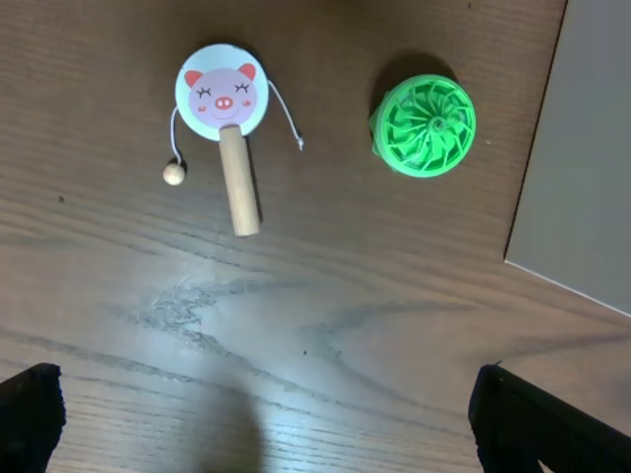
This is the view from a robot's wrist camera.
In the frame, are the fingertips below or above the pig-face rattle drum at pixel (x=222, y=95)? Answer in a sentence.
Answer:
The fingertips appear below the pig-face rattle drum at pixel (x=222, y=95) in the frame.
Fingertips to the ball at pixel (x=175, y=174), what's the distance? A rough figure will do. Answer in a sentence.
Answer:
From the fingertips, the distance to the ball at pixel (x=175, y=174) comes to 16 centimeters.
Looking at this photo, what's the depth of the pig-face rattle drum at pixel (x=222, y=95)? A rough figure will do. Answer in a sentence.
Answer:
The distance between the lens and the pig-face rattle drum at pixel (x=222, y=95) is 23 centimeters.
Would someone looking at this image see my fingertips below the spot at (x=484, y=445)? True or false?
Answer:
False.
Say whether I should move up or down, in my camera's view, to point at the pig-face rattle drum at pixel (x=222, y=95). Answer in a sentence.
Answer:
To aim directly at the pig-face rattle drum at pixel (x=222, y=95), the end effector must shift, in its own camera frame, up.
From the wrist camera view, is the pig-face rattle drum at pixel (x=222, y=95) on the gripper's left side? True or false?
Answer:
true
